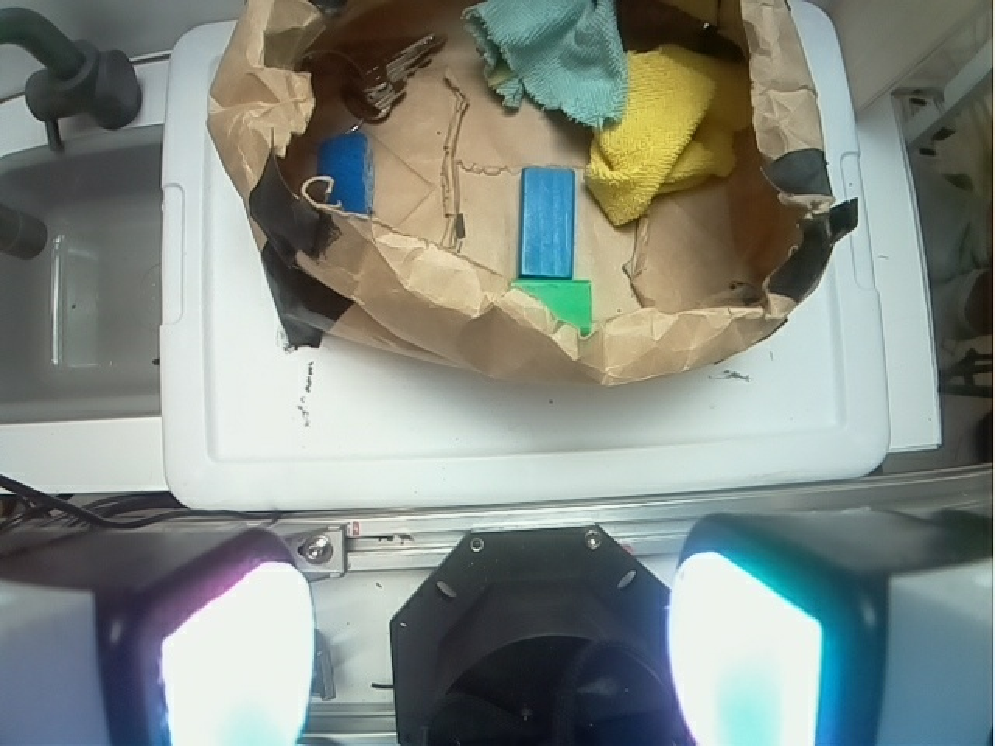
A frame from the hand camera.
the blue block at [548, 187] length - 6.0 cm
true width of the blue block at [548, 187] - 2.8 cm
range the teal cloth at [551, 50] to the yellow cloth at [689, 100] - 7.7 cm
